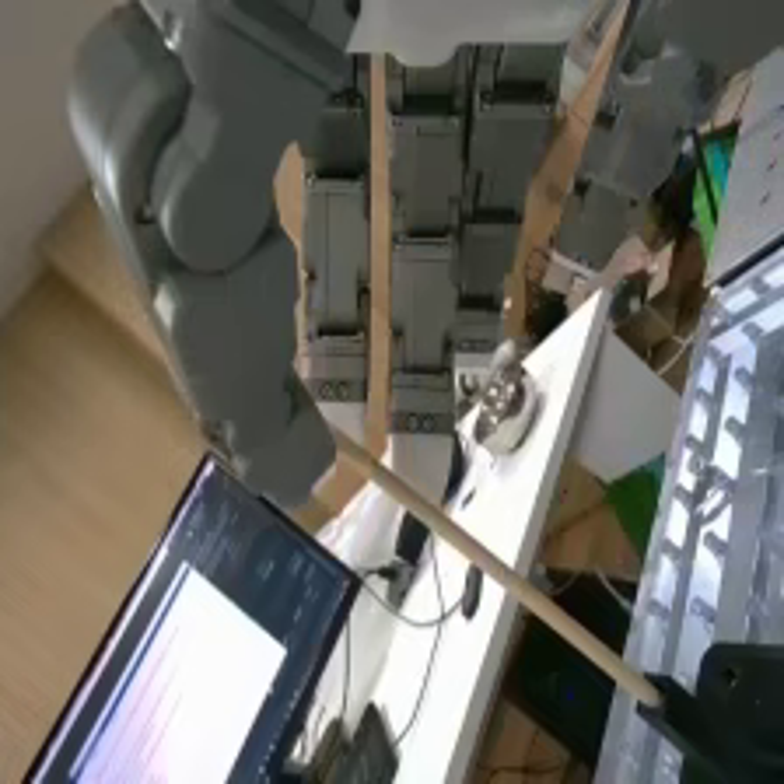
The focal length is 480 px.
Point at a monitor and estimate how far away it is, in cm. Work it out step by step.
Location: (211, 666)
Opposite edges: (118, 618), (304, 723)
Span in the image = sqrt((304 - 118)**2 + (723 - 618)**2) = 214 px
Actual span ~ 33.1 cm
Distance from the camera = focal length * actual span / span in the image = 480 * 33.1 / 214 = 74.2 cm
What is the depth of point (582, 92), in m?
2.602
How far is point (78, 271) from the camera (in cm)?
239.8
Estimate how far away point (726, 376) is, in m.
0.266
